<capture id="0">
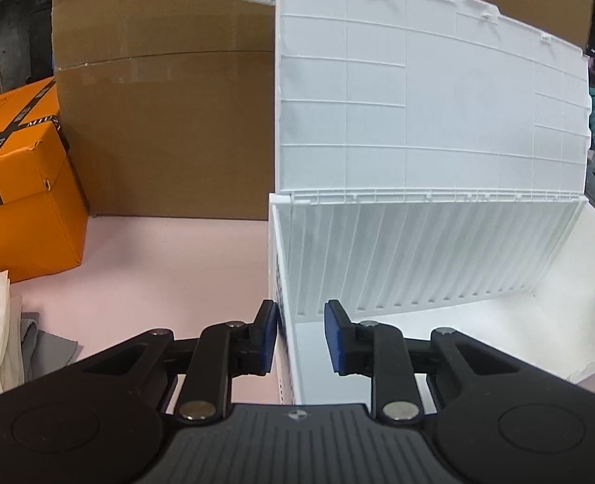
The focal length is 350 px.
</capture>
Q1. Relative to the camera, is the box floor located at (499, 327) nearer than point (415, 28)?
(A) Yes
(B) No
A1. (B) No

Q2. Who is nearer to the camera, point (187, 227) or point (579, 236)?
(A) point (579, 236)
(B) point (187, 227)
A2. (A) point (579, 236)

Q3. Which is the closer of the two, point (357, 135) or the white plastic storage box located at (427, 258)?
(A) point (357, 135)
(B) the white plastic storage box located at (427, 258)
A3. (A) point (357, 135)

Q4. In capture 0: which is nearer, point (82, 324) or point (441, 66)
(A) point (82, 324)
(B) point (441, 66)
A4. (B) point (441, 66)

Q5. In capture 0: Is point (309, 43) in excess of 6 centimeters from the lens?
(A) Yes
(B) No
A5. (A) Yes

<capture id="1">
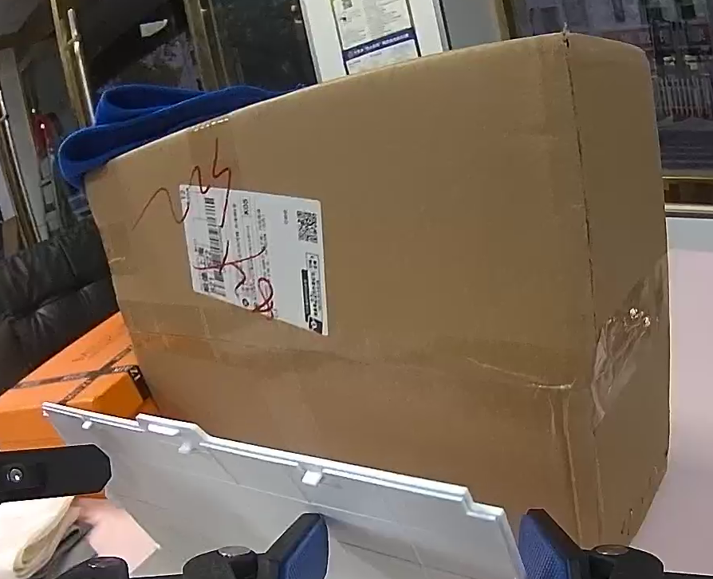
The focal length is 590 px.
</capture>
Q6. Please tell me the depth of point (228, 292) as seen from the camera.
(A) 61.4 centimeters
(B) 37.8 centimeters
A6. (B) 37.8 centimeters

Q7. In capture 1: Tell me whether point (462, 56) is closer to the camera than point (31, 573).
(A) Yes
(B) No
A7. (A) Yes

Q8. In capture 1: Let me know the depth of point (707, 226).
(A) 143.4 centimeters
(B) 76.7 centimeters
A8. (A) 143.4 centimeters

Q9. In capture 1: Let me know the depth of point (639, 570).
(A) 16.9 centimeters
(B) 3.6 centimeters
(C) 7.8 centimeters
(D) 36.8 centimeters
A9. (C) 7.8 centimeters

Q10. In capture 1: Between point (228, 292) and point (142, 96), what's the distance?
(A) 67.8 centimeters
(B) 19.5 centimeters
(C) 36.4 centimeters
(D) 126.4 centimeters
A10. (B) 19.5 centimeters

